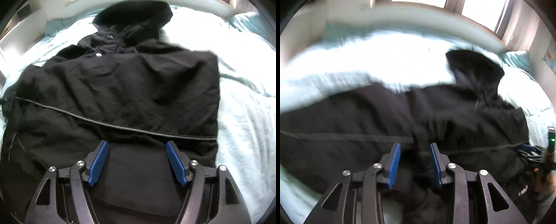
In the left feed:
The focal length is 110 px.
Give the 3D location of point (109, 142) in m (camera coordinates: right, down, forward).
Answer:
(-0.033, 0.033, 0.120)

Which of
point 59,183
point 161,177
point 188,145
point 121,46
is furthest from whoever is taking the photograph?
point 121,46

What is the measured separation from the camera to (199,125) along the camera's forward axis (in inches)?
3.95

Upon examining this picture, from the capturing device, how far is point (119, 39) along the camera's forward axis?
19.1 cm

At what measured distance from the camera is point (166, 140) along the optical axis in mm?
110

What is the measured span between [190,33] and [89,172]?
1.374 feet

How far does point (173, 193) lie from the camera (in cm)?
6.4

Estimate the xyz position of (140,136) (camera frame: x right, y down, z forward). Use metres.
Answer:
(0.003, 0.024, 0.112)

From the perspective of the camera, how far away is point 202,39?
22.8cm

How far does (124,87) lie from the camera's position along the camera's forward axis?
0.12 meters

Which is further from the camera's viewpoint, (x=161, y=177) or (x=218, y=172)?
(x=161, y=177)

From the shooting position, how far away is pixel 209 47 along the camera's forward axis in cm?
20.6

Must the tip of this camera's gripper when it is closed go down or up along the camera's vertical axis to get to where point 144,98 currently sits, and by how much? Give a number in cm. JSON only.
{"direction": "up", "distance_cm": 5.4}

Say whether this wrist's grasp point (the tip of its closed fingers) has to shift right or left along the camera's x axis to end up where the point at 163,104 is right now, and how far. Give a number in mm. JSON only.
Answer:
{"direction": "right", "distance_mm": 29}

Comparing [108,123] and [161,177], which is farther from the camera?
[108,123]

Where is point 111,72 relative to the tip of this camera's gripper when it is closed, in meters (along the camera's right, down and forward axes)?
(-0.036, -0.094, 0.004)

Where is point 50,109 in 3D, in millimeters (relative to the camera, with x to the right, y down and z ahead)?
(-135, -8, 123)

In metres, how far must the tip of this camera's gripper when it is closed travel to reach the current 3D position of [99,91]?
0.08

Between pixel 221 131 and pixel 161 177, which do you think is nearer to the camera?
pixel 161 177

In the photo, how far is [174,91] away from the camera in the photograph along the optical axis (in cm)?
11.8

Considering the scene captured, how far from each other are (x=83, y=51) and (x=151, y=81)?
0.628 feet

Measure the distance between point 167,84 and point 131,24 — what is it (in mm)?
217

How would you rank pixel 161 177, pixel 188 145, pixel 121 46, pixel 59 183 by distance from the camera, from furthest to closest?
pixel 121 46, pixel 188 145, pixel 161 177, pixel 59 183

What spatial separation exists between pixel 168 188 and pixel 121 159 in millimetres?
54

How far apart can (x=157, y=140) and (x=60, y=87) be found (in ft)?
0.54

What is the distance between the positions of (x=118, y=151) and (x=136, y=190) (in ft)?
0.16

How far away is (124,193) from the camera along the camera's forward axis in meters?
0.07
